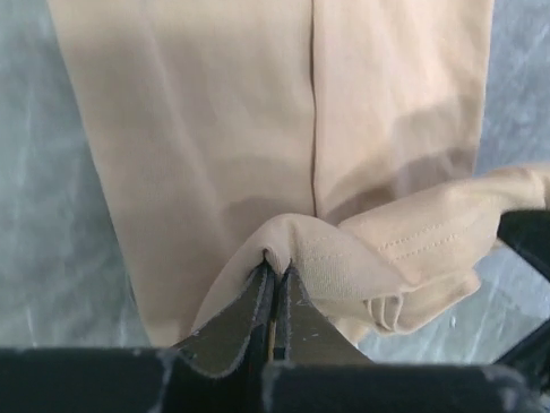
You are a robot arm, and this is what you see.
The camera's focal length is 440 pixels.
Of point 344,209 and point 218,259, the one with the larger depth is point 344,209.
The distance from the camera to point 171,369 is 3.7 cm.
Comparing point 350,160 and point 250,11, the smaller distance from the camera belongs to point 250,11.
